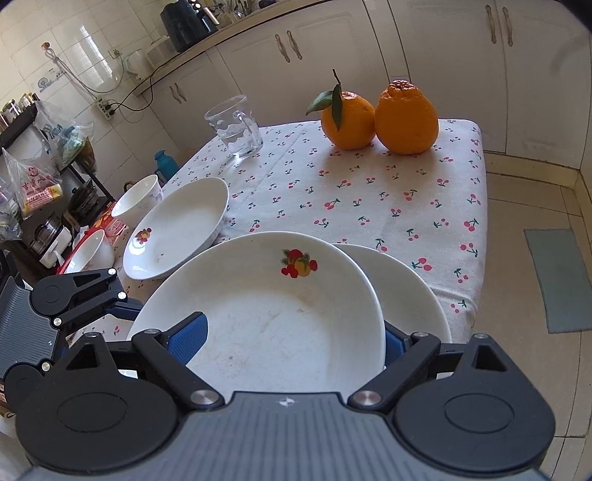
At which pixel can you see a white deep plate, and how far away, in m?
(266,318), 0.168 m

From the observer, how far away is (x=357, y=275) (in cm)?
13.6

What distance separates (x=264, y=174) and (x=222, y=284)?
0.25 meters

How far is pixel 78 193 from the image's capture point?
4.017 ft

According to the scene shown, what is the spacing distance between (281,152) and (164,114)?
5.508ft

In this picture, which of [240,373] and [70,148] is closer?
[240,373]

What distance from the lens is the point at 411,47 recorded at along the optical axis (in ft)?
2.26

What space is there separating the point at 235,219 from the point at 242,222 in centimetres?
1.5

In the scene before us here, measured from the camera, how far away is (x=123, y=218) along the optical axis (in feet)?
1.34

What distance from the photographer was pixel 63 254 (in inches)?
41.81

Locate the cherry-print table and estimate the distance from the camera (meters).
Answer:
(370, 192), 0.286 meters

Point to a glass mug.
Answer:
(237,126)

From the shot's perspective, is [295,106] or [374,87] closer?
[374,87]

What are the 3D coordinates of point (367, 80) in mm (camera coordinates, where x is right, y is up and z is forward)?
(316, 683, 893)

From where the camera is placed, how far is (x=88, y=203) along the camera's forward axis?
1268mm

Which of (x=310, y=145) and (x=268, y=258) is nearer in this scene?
(x=268, y=258)

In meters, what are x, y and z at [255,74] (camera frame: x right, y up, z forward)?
(-0.151, 0.846, 1.098)

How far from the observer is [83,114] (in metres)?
1.23

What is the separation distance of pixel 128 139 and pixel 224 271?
1.89 metres

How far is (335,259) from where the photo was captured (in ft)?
0.49
